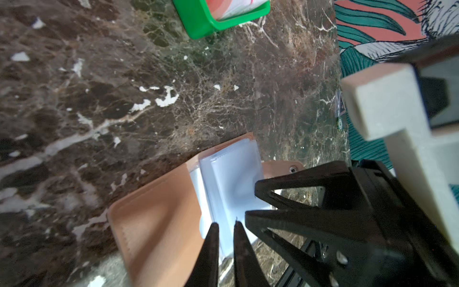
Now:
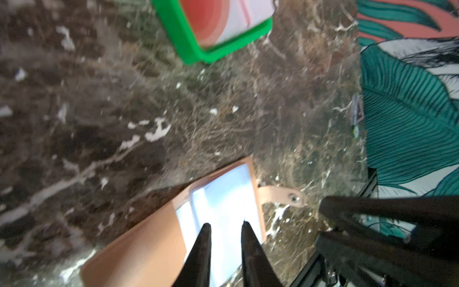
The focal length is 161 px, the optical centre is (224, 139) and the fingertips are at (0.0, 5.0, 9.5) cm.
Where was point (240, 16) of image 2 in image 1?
out of view
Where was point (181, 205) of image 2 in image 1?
[193, 169]
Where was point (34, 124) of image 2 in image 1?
[50, 73]
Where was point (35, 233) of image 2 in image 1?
[49, 184]
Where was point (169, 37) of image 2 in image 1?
[177, 11]
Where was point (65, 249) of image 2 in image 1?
[78, 205]
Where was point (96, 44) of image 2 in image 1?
[110, 6]
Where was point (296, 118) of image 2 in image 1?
[289, 104]
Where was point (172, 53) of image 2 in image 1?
[179, 27]
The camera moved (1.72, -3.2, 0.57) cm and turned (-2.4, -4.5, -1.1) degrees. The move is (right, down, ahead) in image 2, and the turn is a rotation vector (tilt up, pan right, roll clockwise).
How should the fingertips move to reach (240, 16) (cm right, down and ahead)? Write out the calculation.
In image 1: out of view, so can't triangulate
Depth ≈ 11.4 cm
Right of the camera ≈ 1.1 cm
Down from the camera ≈ -8.2 cm
From the fingertips = (right, down, depth) - fingertips = (1.1, -8.2, 11.4) - (0.0, 5.0, 9.5) = (1.1, -13.2, 1.9) cm
If I closed now, would that point be between the fingertips? no
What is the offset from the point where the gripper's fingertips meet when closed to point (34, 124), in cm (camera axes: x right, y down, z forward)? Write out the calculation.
In image 1: (50, 73)
Lens distortion: small
Without the rotation = (50, 73) rotated by (2.4, 4.5, 1.1) degrees = (74, 67)
Parallax in y = 67 - 124 = -57 px
Pixels from centre = 67 - 139 = -72 px
Depth = (focal length · move down - pixels from centre · move ahead) / parallax = (161 · (-3.2) - (-72) · 0.57) / (-57) = (-515.2 - (-41.04)) / (-57) = -474.16 / (-57) = 8.3 cm
Right of the camera = (x - centre x) · depth / focal length = (34 - 224) · 8.3 / 161 = -9.8 cm
Down from the camera = (y - centre y) · depth / focal length = (124 - 139) · 8.3 / 161 = -0.8 cm
From the fingertips = (right, down, depth) - fingertips = (-9.8, -0.8, 8.3) - (0.0, 5.0, 9.5) = (-9.8, -5.8, -1.2) cm
If I closed now, would that point be between the fingertips? no
